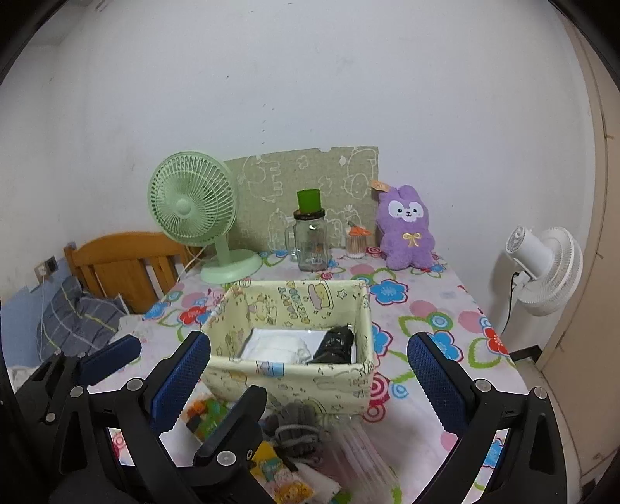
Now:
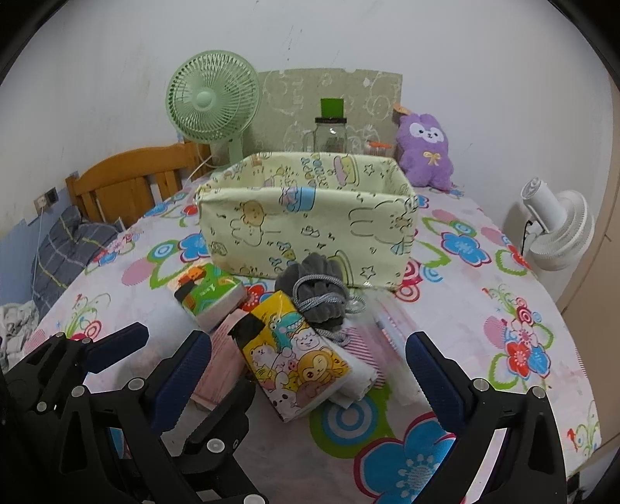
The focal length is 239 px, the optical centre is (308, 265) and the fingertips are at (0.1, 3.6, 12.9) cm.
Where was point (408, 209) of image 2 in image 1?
[363, 374]
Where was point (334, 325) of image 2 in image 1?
[308, 454]
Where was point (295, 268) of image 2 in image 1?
[275, 418]
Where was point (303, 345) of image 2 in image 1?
[282, 479]
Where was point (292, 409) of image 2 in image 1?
out of view
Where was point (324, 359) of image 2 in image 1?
[296, 489]
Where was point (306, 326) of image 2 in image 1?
[283, 467]
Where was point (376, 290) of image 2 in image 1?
[346, 415]
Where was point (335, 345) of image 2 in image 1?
[308, 469]
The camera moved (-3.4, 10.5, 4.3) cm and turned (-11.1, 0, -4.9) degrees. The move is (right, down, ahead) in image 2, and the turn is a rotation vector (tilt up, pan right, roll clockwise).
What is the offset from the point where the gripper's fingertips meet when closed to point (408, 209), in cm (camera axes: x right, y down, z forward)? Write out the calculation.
Same point in image 1: (363, 374)
Lens distortion: too large to triangulate
Depth by eye ≈ 16.7 cm
Right of the camera ≈ 7.6 cm
Down from the camera ≈ -4.3 cm
From the fingertips = (right, down, depth) − fingertips = (7.6, -4.3, 16.7) − (0.1, 3.6, 12.9) = (7.5, -7.9, 3.8) cm
Is that point where the fingertips would close? no
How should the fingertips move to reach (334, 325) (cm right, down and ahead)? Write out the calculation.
Same point in image 1: (308, 454)
Lens distortion: too large to triangulate
Depth by eye ≈ 17.7 cm
Right of the camera ≈ 2.0 cm
Down from the camera ≈ 4.6 cm
From the fingertips = (right, down, depth) − fingertips = (2.0, 4.6, 17.7) − (0.1, 3.6, 12.9) = (1.9, 1.0, 4.8) cm
Is that point where the fingertips would close? no
